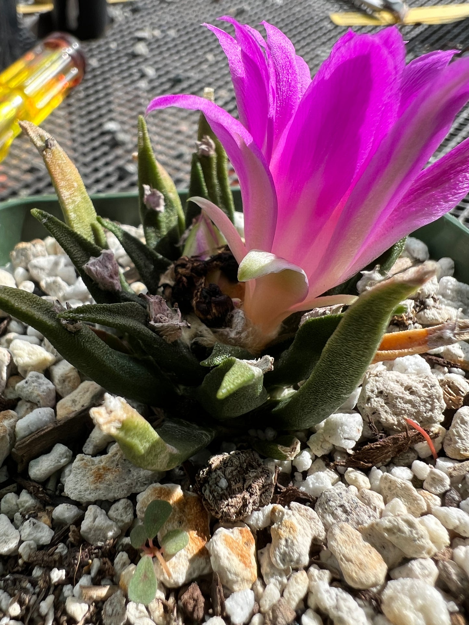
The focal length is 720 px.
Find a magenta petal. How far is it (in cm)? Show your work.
Pixel: (331, 141)
Edges: (284, 256), (374, 38)
Span in pixels = √((374 − 284)² + (256 − 38)²) = 236 px
Physical span ≈ 2.2 cm
Distance = focal length × physical span / span in pixels = 720 × 2.2 / 236 = 6.7 cm
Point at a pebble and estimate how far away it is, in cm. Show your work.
Pixel: (186, 522)
Edges: (169, 484), (192, 581)
Span in pixels = √((192 − 169)² + (581 − 484)²) = 100 px
Physical span ≈ 1.1 cm
Distance = focal length × physical span / span in pixels = 720 × 1.1 / 100 = 7.9 cm
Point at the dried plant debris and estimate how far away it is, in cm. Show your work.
Pixel: (384, 449)
Edges: (332, 465), (436, 432)
Span in pixels = √((436 − 332)² + (465 − 432)²) = 109 px
Physical span ≈ 1.3 cm
Distance = focal length × physical span / span in pixels = 720 × 1.3 / 109 = 8.6 cm
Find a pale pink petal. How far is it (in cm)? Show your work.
Pixel: (241, 164)
Edges: (195, 95), (271, 246)
Span in pixels = √((271 − 195)² + (246 − 95)²) = 169 px
Physical span ≈ 1.7 cm
Distance = focal length × physical span / span in pixels = 720 × 1.7 / 169 = 7.2 cm
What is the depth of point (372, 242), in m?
0.074
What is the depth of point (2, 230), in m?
0.114
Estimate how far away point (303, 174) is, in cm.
7.1
